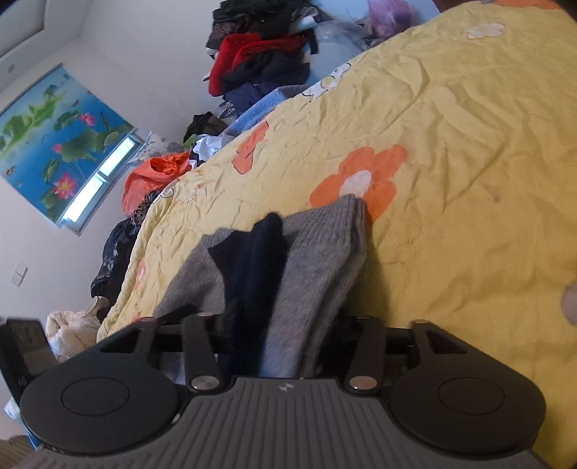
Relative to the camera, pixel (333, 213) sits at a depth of 16.0 cm.
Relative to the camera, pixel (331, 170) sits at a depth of 25.7 cm.
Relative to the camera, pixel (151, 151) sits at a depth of 204.0 cm.
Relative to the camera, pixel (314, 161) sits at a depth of 29.3 cm.
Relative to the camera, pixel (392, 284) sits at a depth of 13.7 cm.
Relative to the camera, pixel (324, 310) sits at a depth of 10.6 cm.
